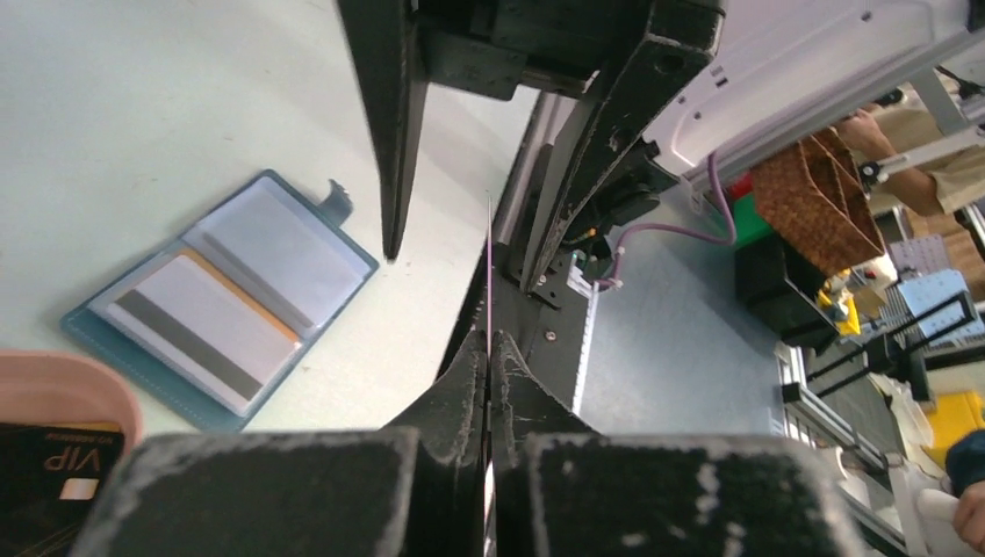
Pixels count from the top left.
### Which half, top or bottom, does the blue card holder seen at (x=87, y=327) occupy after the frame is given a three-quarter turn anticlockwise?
Top

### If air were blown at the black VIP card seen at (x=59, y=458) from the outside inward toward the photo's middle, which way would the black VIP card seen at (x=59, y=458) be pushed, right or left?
Right

